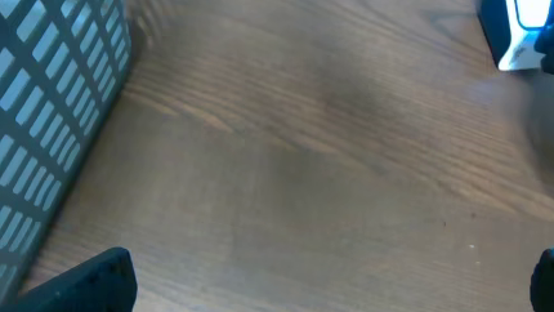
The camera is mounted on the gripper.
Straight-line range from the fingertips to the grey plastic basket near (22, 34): 24.3 cm.
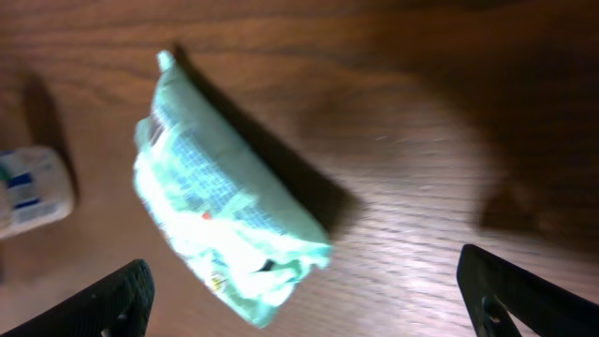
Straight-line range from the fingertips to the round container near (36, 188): 24.0 cm.
